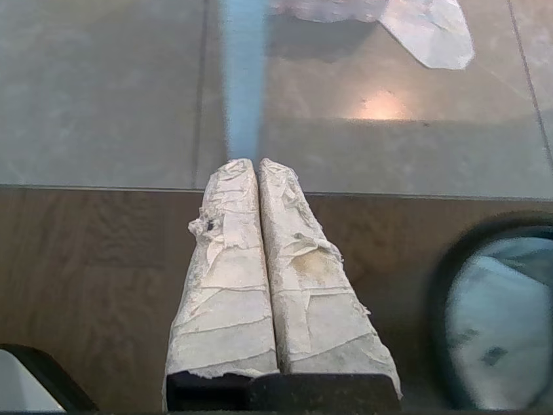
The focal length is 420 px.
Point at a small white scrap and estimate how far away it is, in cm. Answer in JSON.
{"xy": [422, 18], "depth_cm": 84.4}
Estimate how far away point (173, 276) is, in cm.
66.9
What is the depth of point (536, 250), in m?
0.388
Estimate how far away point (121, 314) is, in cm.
65.1
